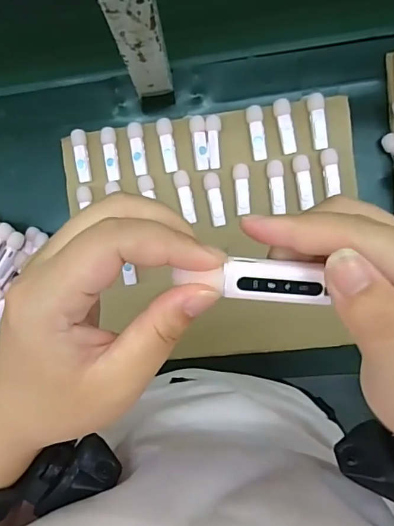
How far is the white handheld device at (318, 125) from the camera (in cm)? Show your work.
Edge pixels: (314, 93), (319, 150)
True size: about 6.7 cm
Size in the image = sqrt((319 - 314)^2 + (150 - 93)^2) = 57 px
Focal length: about 460 px
Distance = focal length * true size / size in the image = 460 * 6.7 / 57 = 54.1 cm
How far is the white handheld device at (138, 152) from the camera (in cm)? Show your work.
Edge pixels: (133, 122), (141, 175)
True size: about 6.6 cm
Size in the image = sqrt((141 - 133)^2 + (175 - 122)^2) = 54 px
Distance = focal length * true size / size in the image = 460 * 6.6 / 54 = 56.2 cm
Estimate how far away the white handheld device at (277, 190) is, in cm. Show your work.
Edge pixels: (274, 159), (277, 214)
True size: about 6.5 cm
Size in the image = sqrt((277 - 274)^2 + (214 - 159)^2) = 55 px
Distance = focal length * true size / size in the image = 460 * 6.5 / 55 = 54.4 cm
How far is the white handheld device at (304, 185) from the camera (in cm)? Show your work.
Edge pixels: (299, 154), (309, 208)
True size: about 6.4 cm
Size in the image = sqrt((309 - 299)^2 + (208 - 154)^2) = 55 px
Distance = focal length * true size / size in the image = 460 * 6.4 / 55 = 53.5 cm
